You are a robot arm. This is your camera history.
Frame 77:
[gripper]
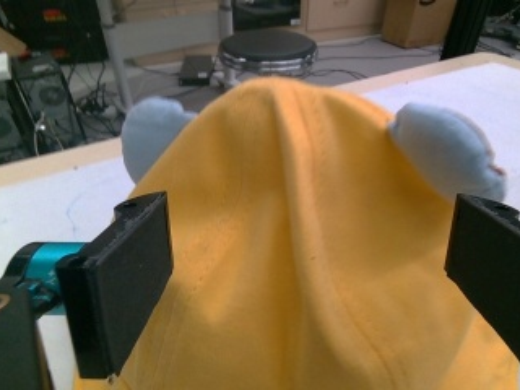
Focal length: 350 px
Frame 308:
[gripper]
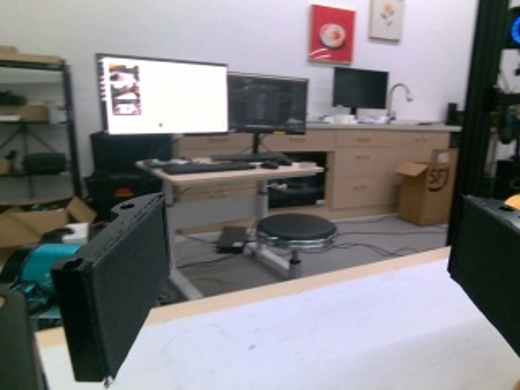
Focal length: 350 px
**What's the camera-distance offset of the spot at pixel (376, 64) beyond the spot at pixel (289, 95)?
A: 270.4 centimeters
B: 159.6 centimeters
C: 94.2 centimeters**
B

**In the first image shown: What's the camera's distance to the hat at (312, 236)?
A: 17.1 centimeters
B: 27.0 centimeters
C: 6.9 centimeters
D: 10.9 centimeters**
D

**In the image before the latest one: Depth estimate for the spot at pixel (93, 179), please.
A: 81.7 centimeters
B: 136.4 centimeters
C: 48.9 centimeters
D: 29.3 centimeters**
D

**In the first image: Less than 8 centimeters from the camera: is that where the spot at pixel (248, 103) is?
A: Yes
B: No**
B

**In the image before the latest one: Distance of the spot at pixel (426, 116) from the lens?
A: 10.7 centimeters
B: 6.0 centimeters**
A

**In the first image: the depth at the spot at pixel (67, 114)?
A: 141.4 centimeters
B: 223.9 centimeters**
A

